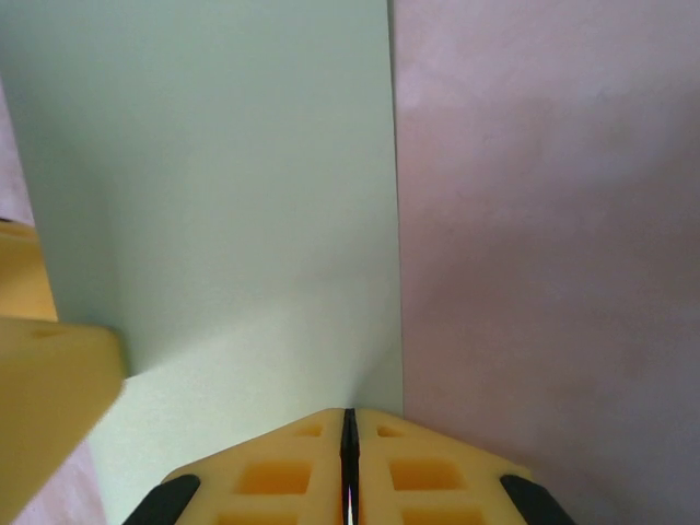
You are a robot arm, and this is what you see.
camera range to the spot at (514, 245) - 7.0cm
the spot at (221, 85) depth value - 9.6cm
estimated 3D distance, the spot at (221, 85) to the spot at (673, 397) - 10.2cm
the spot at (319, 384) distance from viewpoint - 9.4cm
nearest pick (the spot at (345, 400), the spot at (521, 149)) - the spot at (521, 149)
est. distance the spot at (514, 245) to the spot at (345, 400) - 4.9cm
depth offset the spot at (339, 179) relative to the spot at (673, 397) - 2.4cm
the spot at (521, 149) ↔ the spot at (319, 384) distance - 6.2cm
